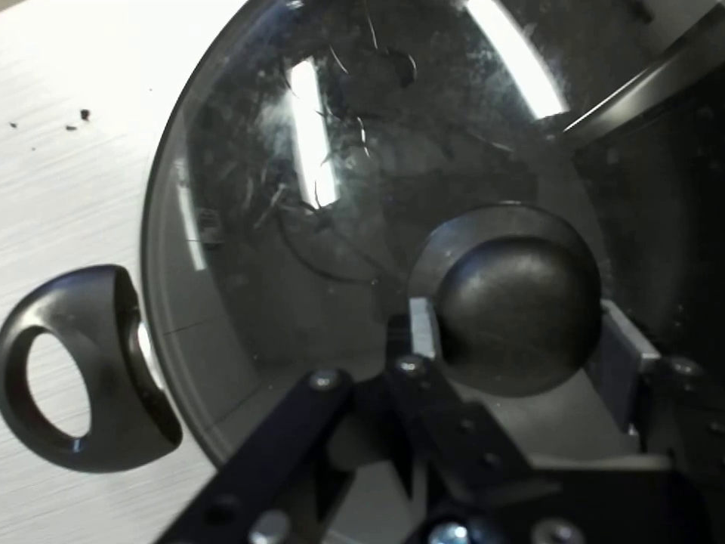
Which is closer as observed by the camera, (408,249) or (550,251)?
(550,251)

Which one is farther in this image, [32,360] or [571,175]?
[32,360]

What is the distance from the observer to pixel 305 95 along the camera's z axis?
203 mm

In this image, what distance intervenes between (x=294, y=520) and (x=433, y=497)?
0.083ft

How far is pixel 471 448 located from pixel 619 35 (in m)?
0.168

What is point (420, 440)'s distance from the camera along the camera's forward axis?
100 mm

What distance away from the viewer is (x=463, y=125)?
0.203 meters

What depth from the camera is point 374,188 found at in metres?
0.207

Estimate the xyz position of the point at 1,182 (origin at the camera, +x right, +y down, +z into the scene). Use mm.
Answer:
(-200, -50, 326)

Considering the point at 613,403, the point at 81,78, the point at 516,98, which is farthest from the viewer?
the point at 81,78

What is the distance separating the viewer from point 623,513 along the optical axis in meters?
0.084

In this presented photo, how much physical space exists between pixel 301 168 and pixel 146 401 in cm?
11.1

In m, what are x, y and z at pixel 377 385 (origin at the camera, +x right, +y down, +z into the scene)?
(0.004, 0.026, 0.127)

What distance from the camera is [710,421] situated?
0.310ft

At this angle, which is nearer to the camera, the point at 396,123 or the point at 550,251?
the point at 550,251

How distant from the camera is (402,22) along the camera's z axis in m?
0.198

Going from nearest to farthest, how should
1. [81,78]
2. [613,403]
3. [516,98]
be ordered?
[613,403]
[516,98]
[81,78]

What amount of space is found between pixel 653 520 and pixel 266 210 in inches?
6.42

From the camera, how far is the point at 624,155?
0.201m

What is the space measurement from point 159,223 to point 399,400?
0.136 m

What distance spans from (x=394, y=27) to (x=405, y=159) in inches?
1.82

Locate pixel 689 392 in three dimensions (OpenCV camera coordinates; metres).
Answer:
(0.067, 0.025, 0.108)

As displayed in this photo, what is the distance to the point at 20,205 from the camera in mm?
327
